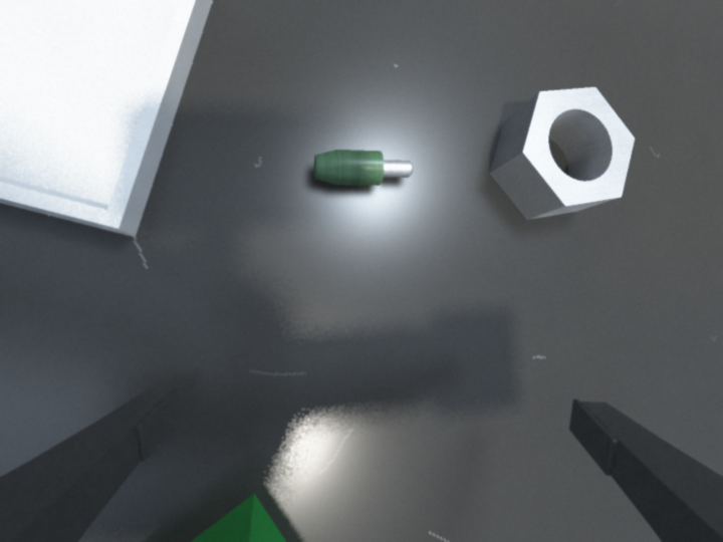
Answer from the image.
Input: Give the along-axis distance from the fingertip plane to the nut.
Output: 2.4 in or so.
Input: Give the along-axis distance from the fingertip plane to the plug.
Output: 1.4 in or so.
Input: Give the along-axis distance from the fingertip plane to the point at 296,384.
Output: 0.8 in or so.
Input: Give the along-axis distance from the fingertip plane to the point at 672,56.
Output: 3.8 in or so.
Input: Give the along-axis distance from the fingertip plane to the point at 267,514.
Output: 0.2 in or so.
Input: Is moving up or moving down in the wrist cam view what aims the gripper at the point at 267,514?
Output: Head down to aim at the point at 267,514.
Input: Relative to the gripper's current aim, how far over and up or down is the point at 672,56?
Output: 5.1 in right and 4.4 in up in the gripper's frame.
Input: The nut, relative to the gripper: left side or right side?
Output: Hmm, right.
